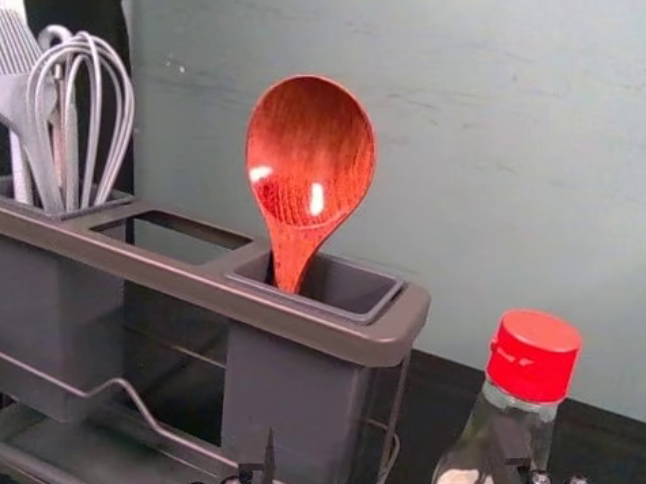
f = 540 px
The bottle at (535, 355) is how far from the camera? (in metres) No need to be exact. 0.18
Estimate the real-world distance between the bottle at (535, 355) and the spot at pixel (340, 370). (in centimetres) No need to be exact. 7
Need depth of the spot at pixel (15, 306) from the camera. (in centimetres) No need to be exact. 28
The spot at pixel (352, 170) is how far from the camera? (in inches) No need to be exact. 9
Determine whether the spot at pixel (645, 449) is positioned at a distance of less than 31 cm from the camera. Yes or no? no
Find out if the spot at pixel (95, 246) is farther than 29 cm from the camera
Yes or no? no
